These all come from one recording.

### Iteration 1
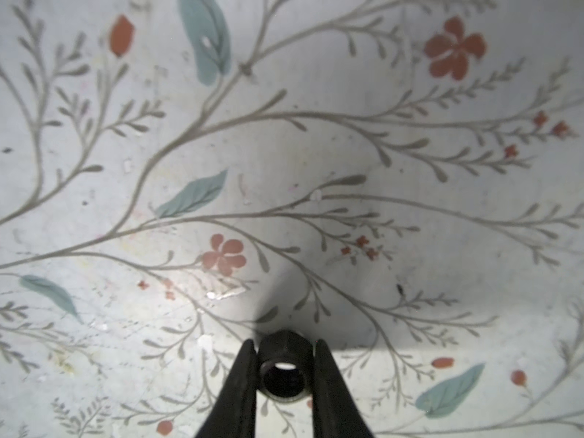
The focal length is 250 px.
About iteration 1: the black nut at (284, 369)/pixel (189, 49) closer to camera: Pixel (189, 49)
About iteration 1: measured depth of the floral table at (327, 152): 76 millimetres

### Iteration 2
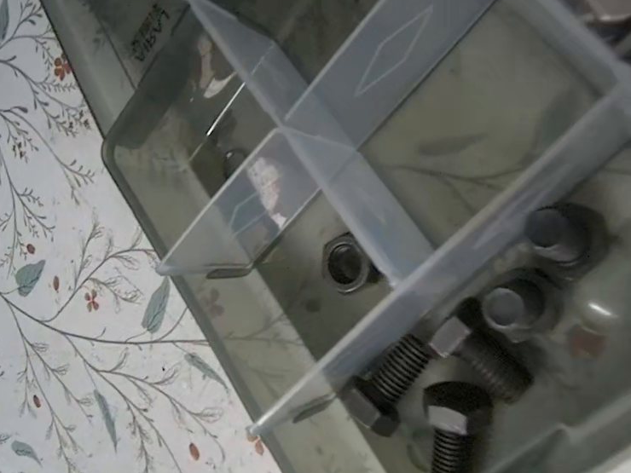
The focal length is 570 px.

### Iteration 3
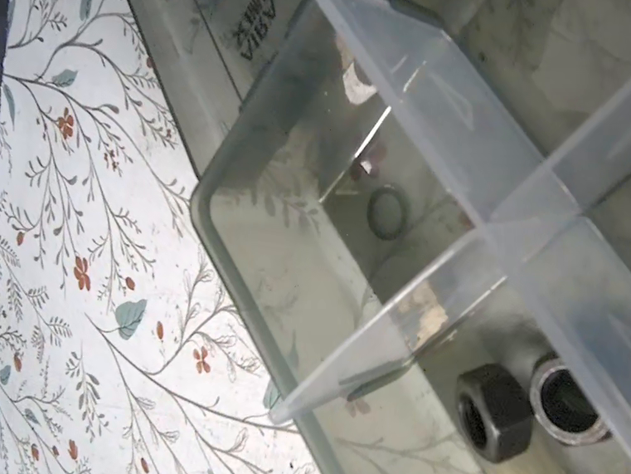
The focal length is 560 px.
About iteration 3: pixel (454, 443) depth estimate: 166 millimetres
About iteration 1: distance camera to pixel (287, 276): 90 millimetres
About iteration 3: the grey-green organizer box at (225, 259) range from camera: 160 millimetres
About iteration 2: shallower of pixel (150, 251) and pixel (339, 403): Pixel (339, 403)
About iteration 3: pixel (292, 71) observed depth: 143 millimetres
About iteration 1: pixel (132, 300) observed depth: 96 millimetres
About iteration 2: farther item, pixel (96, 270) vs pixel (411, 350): Pixel (96, 270)
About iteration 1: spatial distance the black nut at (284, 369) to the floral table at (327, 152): 76 millimetres
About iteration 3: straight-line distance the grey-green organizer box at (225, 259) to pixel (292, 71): 52 millimetres
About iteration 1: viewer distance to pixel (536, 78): 68 millimetres
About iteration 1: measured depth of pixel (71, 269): 92 millimetres
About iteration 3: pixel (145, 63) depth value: 270 millimetres
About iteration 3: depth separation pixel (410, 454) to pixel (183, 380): 88 millimetres
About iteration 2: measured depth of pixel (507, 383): 188 millimetres
